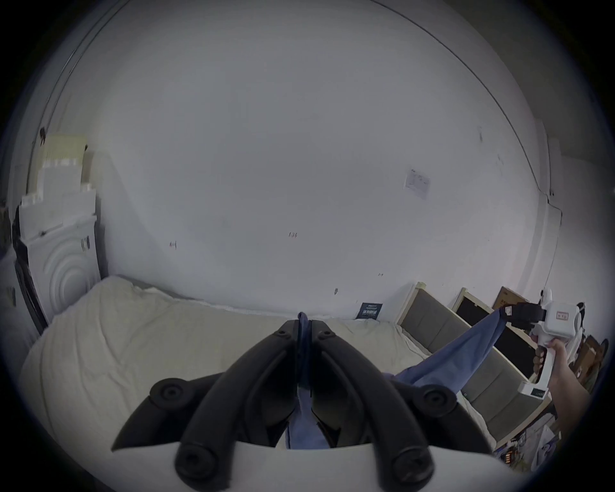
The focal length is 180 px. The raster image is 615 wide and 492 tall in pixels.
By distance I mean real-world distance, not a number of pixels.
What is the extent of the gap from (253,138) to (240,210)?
0.360m

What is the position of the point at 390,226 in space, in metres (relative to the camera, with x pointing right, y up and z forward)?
(0.492, 0.122, 1.006)

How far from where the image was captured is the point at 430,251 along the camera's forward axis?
3.715 ft

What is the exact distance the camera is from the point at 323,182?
86.6 cm

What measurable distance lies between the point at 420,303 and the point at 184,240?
1.478 meters

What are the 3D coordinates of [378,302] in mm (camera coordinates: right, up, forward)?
(488, -387, 1160)

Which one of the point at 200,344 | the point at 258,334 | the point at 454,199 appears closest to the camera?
the point at 200,344

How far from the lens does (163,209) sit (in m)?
0.747

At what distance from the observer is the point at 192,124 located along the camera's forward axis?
64.9cm

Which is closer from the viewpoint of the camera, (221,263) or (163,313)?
(163,313)

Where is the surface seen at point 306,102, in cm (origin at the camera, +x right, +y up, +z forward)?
(-0.8, 72.0, 72.2)

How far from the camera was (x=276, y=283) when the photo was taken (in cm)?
97.4

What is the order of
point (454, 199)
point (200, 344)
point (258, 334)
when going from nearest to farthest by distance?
point (200, 344) → point (258, 334) → point (454, 199)

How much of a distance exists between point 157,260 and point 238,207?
59.3 centimetres

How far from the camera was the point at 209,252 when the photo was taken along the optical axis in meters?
0.858

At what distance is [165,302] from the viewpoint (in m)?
0.703

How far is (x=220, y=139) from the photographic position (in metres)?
0.710

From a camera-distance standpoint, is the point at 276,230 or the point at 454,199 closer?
the point at 276,230

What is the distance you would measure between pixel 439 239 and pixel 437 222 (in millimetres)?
143

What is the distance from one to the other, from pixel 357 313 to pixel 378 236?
534mm

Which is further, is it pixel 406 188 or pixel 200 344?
pixel 406 188

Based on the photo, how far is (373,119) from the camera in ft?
2.618

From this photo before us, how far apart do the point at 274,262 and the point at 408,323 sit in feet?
3.246
